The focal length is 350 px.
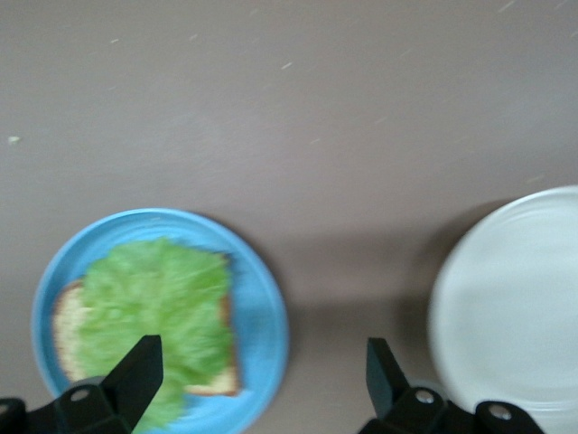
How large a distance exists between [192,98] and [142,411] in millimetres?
223

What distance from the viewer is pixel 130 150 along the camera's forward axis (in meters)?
0.28

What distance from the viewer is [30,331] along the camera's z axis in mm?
297

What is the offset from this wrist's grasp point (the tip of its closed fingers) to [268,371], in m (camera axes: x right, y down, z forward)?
(-0.006, 0.057, 0.102)

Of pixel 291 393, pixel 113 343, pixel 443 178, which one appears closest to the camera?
pixel 113 343

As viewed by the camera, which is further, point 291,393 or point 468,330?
point 291,393

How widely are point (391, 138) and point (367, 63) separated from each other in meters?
0.06

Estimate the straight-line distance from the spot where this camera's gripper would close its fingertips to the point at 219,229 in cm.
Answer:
11.6

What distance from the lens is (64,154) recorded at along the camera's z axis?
0.29 metres

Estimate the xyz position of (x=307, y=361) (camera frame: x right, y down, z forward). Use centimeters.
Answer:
(1.3, 11.6, 28.3)

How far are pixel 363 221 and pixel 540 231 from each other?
0.421 ft

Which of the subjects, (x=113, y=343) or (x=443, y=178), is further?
(x=443, y=178)

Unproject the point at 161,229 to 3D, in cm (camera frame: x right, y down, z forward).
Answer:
(-9.9, 0.8, 26.6)

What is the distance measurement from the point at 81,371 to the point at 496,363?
1.021 feet

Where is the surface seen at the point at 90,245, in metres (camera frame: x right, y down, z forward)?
(-0.155, 0.021, 0.269)

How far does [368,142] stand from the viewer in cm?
26.8

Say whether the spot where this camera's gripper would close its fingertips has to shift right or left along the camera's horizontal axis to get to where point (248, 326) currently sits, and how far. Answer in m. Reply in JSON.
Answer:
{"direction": "left", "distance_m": 0.022}

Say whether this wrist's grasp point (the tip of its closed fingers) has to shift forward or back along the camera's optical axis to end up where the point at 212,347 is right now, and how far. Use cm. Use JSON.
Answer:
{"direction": "forward", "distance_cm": 9.0}

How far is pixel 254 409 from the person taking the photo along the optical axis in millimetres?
267

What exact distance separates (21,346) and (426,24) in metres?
0.42

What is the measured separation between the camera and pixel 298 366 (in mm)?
284

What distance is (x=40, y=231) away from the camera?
29.1cm

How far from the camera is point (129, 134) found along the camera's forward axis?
0.922 ft

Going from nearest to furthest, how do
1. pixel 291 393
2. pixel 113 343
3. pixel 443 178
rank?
pixel 113 343, pixel 443 178, pixel 291 393

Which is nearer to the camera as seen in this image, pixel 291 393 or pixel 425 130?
pixel 425 130

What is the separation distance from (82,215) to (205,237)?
11.2 cm

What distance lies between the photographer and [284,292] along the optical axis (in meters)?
0.28
